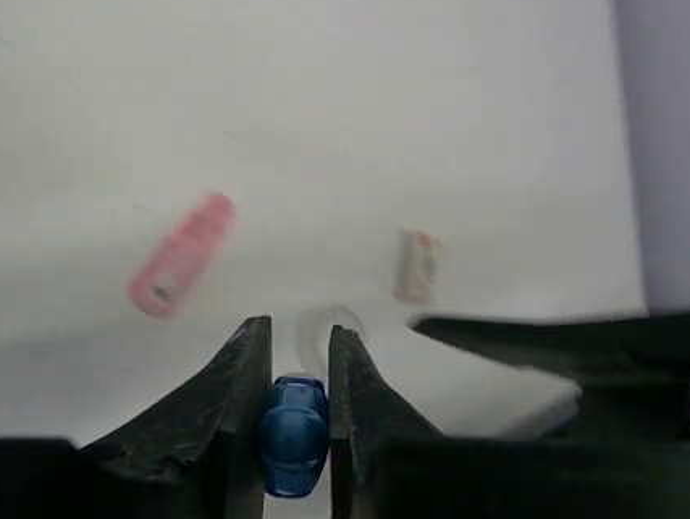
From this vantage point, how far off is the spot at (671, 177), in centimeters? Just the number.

81.7

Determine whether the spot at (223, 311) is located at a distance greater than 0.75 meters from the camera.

No.

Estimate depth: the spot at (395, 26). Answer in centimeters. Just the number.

51.2

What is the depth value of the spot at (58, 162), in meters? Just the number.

0.324

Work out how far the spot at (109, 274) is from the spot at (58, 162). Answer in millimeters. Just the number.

64

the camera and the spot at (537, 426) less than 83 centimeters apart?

Yes.

